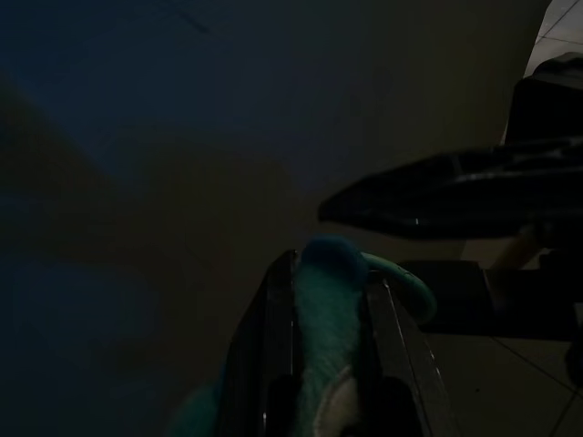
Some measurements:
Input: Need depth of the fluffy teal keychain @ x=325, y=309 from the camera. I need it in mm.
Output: 81 mm.
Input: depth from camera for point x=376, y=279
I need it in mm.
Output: 89 mm.
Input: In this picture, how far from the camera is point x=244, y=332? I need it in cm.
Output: 7.8 cm.
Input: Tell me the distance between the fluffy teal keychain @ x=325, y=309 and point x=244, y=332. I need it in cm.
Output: 1.9 cm.
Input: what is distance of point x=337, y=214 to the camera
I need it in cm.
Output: 10.7 cm.
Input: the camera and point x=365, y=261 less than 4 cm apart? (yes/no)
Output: No.
